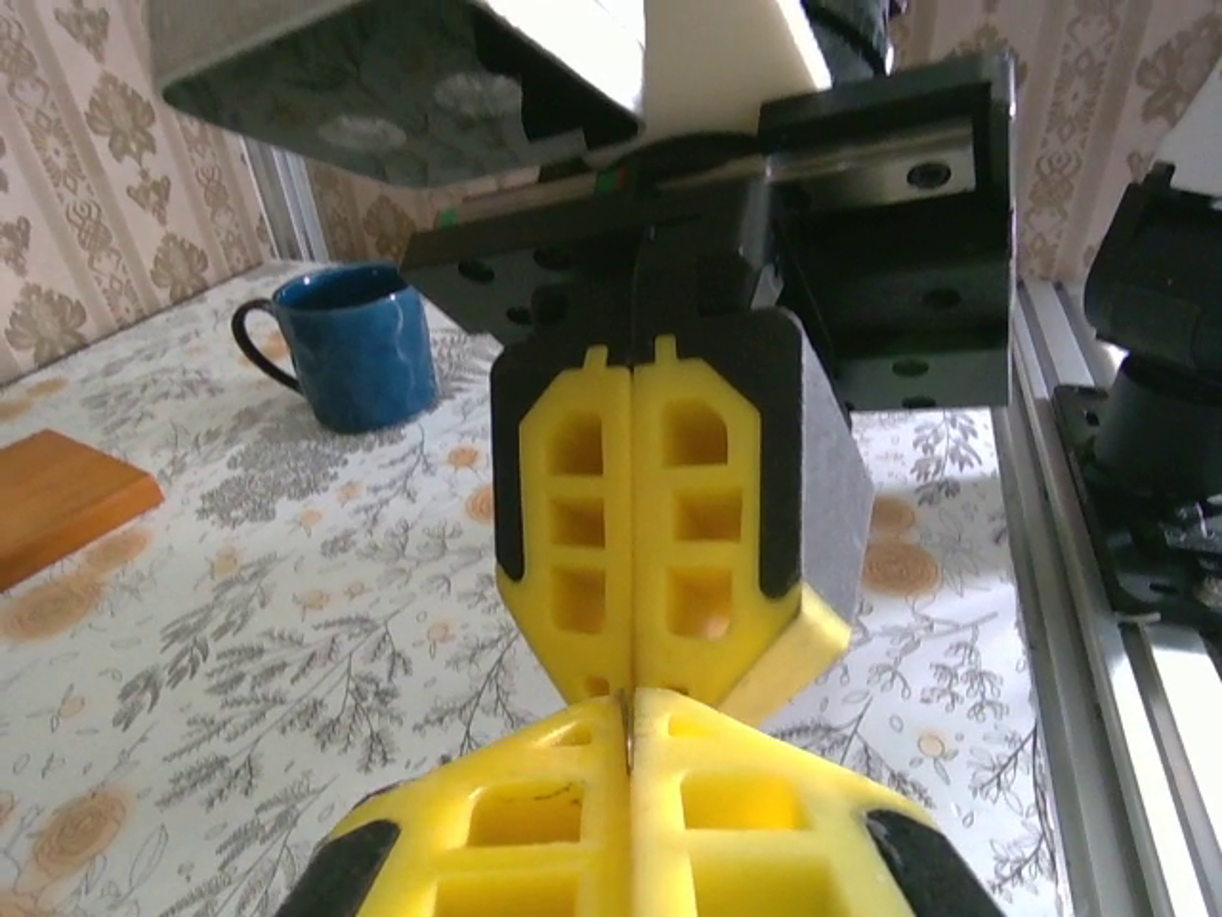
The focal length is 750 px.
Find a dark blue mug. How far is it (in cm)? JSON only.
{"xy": [354, 325], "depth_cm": 42.9}
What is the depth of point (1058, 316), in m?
0.566
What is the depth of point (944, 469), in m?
0.407
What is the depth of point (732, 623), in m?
0.102
